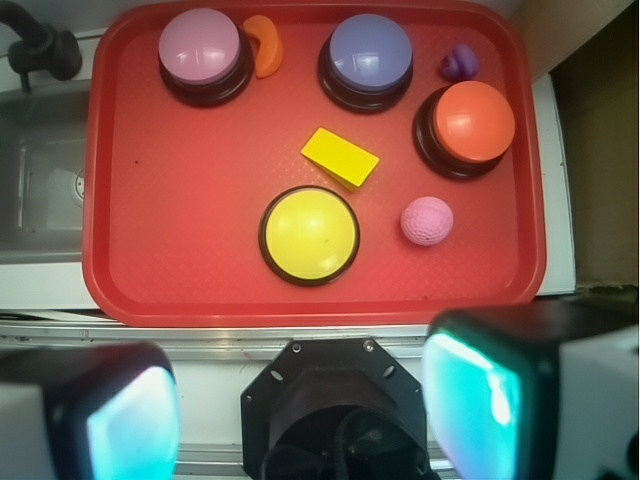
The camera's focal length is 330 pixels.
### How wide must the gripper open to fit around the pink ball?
about 4.0 cm

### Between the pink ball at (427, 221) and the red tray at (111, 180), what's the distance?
about 27.9 cm

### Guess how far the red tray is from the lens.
about 29.6 cm

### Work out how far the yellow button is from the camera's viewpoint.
about 25.6 cm

